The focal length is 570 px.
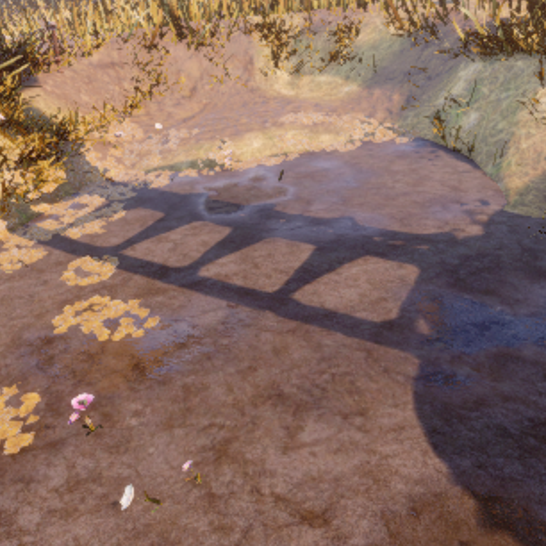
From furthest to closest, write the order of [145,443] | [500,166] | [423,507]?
1. [500,166]
2. [145,443]
3. [423,507]

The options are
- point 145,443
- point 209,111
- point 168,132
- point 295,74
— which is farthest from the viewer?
point 295,74

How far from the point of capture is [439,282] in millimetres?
5770

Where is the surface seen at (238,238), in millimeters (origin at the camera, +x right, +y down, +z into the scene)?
(-435, -472, 7096)

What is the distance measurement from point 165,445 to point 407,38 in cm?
1054

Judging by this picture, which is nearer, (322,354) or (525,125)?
(322,354)

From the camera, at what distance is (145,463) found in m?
4.17

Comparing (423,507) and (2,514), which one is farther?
(2,514)

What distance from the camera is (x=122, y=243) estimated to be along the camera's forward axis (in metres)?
7.30

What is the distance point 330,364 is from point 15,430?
2511 mm

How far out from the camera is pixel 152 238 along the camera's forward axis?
735 cm

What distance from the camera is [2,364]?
5.31 m

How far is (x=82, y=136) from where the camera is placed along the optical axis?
9956 millimetres

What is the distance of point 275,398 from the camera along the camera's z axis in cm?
458

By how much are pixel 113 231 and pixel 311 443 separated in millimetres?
4597

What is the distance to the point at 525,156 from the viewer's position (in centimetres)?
774

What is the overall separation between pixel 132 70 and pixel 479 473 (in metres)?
11.4

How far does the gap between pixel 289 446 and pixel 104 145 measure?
8.03 metres

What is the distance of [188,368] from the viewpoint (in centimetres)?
501

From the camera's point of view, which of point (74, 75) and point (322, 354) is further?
point (74, 75)

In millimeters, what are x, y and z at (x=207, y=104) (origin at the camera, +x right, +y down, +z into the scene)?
(-1493, -3901, 12635)

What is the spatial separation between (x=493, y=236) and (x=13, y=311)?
5313mm

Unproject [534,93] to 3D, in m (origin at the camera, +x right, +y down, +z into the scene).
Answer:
(3.87, -2.69, 8.22)
